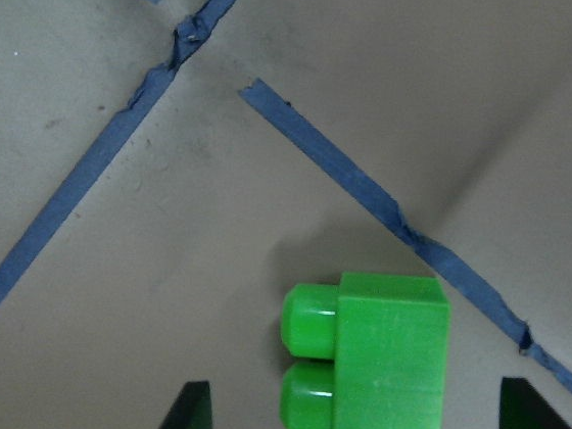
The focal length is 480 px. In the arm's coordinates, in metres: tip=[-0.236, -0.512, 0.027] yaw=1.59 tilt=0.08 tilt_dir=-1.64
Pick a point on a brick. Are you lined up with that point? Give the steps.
Brick: pixel (377, 379)
Going straight down, the gripper lands at: (352, 386)
Error right in the image ~ 0.008 m
Error up in the image ~ 0.003 m
Image right, in the arm's axes = (cos(yaw), sin(yaw)) = (cos(1.59), sin(1.59)) = (-0.019, 1.000)
Image up, in the arm's axes = (-sin(yaw), cos(yaw)) = (-1.000, -0.019)
Move = error right * image right + error up * image up = 0.008 * (-0.019, 1.000) + 0.003 * (-1.000, -0.019) = (-0.003, 0.008) m
New position = tip + move = (-0.236, -0.512) + (-0.003, 0.008) = (-0.239, -0.504) m
Length of the move = sqrt((-0.003)**2 + 0.008**2) = 0.009 m
Lined up (within 0.02 m)? 0.009 < 0.02, so yes
